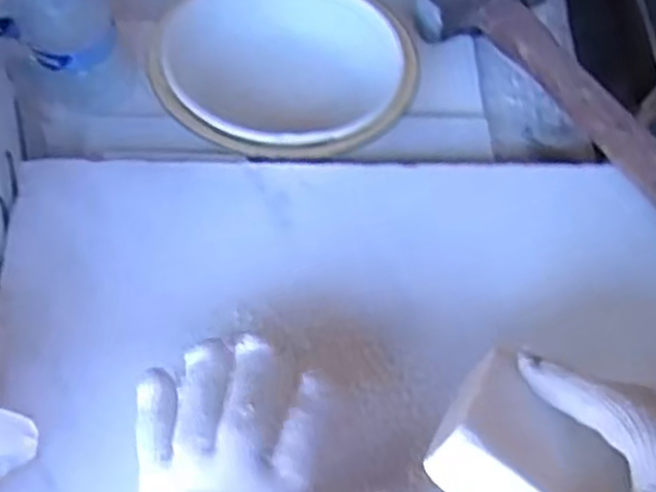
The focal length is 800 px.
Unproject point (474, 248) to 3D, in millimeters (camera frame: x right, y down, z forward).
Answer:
(97, 1, 537)

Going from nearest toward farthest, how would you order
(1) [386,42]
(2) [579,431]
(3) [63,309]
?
(2) [579,431]
(3) [63,309]
(1) [386,42]

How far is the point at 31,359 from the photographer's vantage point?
48.5 cm

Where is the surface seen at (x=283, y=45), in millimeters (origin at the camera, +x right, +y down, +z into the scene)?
(-35, -156, 615)

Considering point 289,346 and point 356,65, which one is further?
point 356,65

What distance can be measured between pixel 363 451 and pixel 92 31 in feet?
1.110

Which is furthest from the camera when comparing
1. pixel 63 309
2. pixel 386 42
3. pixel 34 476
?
pixel 386 42

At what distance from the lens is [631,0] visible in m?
1.468

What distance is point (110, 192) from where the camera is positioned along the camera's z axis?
0.541 metres

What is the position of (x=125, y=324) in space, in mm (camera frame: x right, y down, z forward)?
(-130, 50, 504)

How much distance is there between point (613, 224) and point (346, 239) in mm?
177

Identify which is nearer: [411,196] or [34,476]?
[34,476]

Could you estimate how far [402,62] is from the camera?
0.583m

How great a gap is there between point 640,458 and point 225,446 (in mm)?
189

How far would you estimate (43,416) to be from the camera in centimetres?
47.0

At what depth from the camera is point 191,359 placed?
0.432 m

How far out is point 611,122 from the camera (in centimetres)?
56.9

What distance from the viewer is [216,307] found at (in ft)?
1.671

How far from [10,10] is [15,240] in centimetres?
16.1

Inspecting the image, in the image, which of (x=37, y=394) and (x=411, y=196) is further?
(x=411, y=196)

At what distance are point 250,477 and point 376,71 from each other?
32.7cm

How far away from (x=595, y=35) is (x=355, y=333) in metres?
1.211

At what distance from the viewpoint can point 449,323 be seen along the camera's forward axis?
0.523 metres
